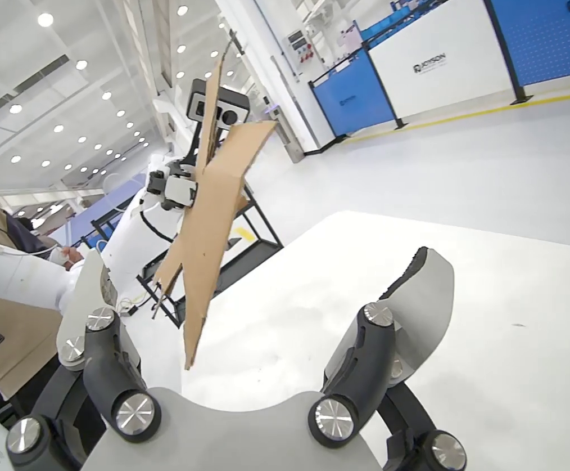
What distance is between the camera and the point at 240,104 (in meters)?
0.30

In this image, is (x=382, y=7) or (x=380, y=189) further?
(x=382, y=7)

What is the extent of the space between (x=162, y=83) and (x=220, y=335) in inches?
215.18

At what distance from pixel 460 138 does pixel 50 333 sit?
290.8 cm

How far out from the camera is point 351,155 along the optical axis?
11.813 ft

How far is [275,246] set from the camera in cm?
147.7

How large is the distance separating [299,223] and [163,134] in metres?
3.89

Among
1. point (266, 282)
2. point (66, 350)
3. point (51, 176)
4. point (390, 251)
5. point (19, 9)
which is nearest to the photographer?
point (66, 350)

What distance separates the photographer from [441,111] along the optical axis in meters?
2.96

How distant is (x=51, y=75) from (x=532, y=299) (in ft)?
17.04

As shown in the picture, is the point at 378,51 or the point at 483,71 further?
the point at 378,51

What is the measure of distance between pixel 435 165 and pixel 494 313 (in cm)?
217.3

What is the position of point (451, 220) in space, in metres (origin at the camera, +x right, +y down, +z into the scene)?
(0.900, -0.078, 1.610)

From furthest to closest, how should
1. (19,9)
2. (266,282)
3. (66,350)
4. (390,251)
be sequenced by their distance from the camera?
(19,9)
(266,282)
(390,251)
(66,350)

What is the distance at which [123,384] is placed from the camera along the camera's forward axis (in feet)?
0.20

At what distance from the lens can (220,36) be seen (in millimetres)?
4687

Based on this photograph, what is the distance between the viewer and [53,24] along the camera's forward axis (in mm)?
2772

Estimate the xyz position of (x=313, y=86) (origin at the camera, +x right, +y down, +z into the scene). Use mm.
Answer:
(344, -1899, 3561)

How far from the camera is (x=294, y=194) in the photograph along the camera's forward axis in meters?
3.41

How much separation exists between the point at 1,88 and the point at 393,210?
4723mm

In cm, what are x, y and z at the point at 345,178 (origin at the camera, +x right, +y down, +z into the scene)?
(60.6, -59.5, 300.8)

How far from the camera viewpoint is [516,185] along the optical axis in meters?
1.57

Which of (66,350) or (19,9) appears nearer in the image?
(66,350)
